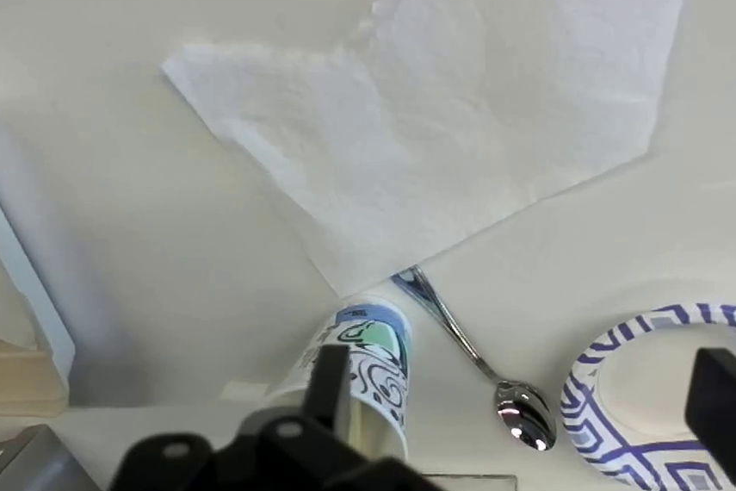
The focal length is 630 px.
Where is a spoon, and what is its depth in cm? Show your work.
Location: (525, 415)
Opposite edges: (412, 267), (552, 447)
Apparent size = sqrt((552 - 412)^2 + (447 - 267)^2) = 228 px
True size: about 16.1 cm
Distance from the camera = focal length * true size / apparent size = 630 * 16.1 / 228 = 44.5 cm
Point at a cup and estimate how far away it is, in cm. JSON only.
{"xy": [381, 364], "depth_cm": 36.0}
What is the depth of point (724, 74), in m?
0.316
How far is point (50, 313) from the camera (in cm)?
45.3
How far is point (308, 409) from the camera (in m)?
0.126
